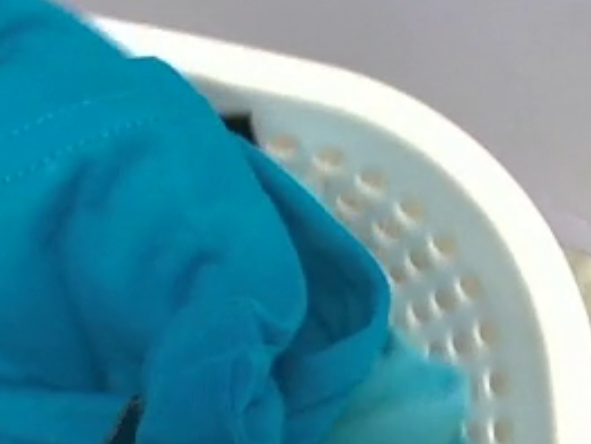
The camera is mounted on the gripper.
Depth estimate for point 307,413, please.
Point 307,413 sits about 175 millimeters away.
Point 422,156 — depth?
200 millimeters or so.
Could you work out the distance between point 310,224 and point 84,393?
It comes to 57 millimeters.
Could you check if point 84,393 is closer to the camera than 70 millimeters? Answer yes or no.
No.
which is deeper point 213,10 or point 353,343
The more distant is point 213,10.
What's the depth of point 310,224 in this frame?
Depth: 184 millimeters.
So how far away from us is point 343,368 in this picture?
That's 178 millimeters.
